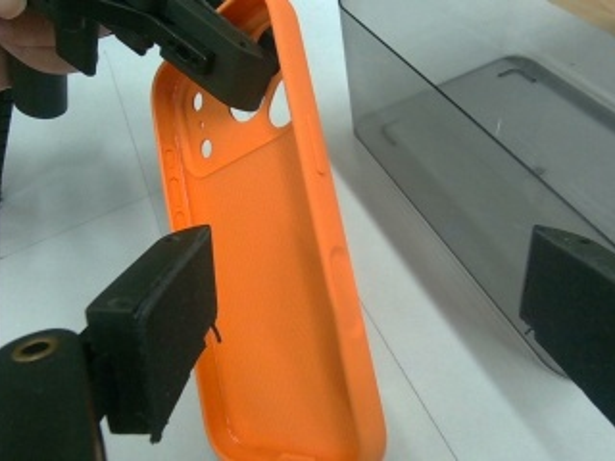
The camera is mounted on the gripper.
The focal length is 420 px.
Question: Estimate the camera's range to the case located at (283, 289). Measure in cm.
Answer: The depth is 14.4 centimetres.

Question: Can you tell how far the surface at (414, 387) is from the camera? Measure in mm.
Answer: Depth: 203 millimetres.

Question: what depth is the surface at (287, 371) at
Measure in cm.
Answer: Its depth is about 14.5 centimetres.

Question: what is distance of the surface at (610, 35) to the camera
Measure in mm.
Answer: The camera is 331 millimetres from the surface at (610, 35).

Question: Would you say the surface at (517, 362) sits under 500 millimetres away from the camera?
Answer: yes

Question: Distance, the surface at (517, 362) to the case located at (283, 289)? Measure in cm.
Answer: Best guess: 13.3 centimetres.

